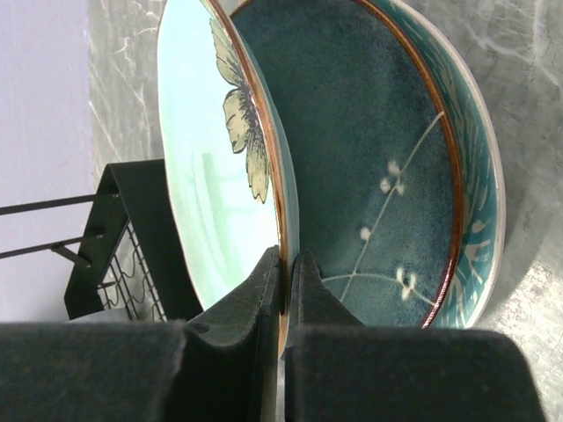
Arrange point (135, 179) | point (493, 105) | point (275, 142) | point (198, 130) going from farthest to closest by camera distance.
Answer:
point (135, 179) > point (198, 130) > point (493, 105) > point (275, 142)

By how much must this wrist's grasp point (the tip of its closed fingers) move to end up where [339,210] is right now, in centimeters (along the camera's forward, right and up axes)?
(5.8, 2.9, 1.8)

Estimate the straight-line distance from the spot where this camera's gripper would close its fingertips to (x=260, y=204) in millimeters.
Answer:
53

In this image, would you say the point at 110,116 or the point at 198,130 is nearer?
the point at 198,130

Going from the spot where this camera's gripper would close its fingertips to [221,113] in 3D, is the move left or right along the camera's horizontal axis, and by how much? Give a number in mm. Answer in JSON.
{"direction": "left", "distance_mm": 36}

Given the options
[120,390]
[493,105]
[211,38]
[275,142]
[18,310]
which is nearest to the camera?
[120,390]

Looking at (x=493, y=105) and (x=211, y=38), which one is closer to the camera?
(x=493, y=105)

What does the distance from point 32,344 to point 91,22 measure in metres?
0.617

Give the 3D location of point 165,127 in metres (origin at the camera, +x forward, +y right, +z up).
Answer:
(0.254, -0.075, 0.055)

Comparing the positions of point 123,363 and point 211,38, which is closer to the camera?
point 123,363

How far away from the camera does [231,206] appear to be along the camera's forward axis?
0.726 feet

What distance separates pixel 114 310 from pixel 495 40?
0.601 meters

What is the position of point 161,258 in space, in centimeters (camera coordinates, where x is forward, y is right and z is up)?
(31.6, -9.7, -3.8)

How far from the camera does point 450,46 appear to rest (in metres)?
0.139

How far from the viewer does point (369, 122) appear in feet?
0.587

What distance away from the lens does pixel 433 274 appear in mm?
156

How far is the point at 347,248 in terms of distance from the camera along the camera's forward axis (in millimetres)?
207

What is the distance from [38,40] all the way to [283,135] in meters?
0.547

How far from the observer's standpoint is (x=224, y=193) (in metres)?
0.226

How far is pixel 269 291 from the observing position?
0.098 m

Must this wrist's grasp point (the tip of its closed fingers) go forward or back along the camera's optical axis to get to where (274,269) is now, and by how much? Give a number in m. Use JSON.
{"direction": "back", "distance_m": 0.031}

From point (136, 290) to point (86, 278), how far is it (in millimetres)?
79

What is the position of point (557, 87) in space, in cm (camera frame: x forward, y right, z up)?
(13.7, 10.5, 4.7)

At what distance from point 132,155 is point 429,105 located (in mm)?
435

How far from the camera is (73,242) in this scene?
457mm

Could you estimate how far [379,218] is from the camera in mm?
186
